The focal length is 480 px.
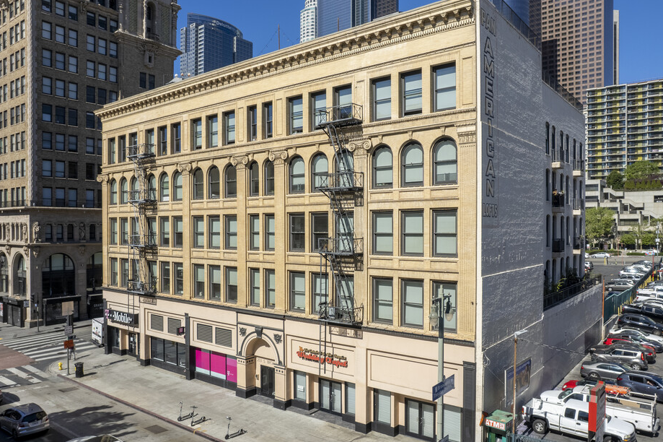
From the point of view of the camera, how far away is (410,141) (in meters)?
24.0

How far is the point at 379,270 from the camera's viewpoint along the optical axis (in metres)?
24.9

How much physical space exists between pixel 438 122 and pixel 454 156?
1.78 meters

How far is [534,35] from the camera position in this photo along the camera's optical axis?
29.6 meters

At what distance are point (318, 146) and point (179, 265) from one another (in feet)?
51.2

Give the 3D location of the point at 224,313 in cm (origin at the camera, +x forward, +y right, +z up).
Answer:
(3224, -709, -613)

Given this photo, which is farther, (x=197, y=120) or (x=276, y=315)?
(x=197, y=120)

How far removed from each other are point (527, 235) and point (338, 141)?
11.9 m

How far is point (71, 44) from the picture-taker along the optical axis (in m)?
60.3

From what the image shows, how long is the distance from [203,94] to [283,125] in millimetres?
8148

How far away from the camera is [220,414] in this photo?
27.7 metres

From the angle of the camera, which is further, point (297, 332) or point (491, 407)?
point (297, 332)

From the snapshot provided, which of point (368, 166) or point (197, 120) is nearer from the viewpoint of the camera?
point (368, 166)

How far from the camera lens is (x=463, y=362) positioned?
849 inches

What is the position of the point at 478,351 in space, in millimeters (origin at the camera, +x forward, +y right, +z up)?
(21373, 6587, -5820)

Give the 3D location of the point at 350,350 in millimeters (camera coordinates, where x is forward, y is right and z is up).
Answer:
(25673, 1050, -6918)

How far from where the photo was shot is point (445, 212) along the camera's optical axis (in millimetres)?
22964

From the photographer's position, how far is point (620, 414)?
2438 cm

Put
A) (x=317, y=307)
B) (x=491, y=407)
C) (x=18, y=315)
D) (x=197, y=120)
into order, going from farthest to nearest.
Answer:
(x=18, y=315)
(x=197, y=120)
(x=317, y=307)
(x=491, y=407)

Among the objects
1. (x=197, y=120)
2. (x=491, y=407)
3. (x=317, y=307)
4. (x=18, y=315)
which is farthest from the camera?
(x=18, y=315)

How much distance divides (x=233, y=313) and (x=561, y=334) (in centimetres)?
2230

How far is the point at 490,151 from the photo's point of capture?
22.9m

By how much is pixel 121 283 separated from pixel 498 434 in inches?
1284
